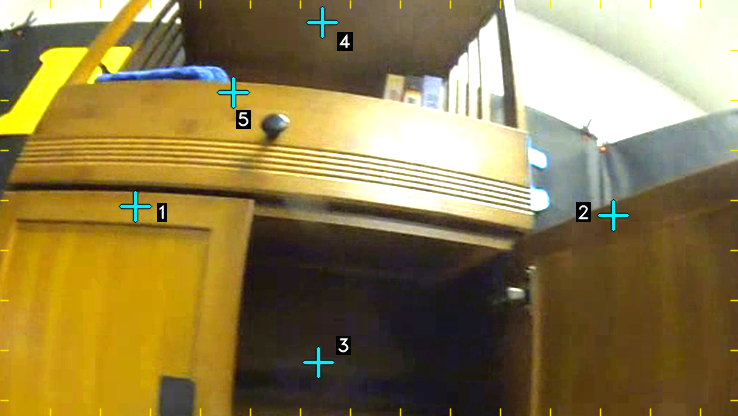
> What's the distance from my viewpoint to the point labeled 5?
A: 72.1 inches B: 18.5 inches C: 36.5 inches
B
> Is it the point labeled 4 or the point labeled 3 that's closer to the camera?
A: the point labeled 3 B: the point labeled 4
A
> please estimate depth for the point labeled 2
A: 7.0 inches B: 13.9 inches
B
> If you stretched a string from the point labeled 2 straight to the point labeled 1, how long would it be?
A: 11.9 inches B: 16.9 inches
B
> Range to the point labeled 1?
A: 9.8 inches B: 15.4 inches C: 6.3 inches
B
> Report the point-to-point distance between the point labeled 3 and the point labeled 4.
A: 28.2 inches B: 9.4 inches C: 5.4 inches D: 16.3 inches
A
